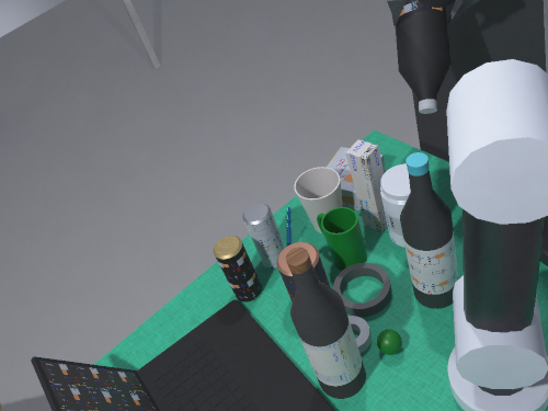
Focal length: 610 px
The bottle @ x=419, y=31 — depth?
101.1 cm.

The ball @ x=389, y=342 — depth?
95.8 cm.

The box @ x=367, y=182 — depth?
108.3 cm.

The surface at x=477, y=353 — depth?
75.6 cm.

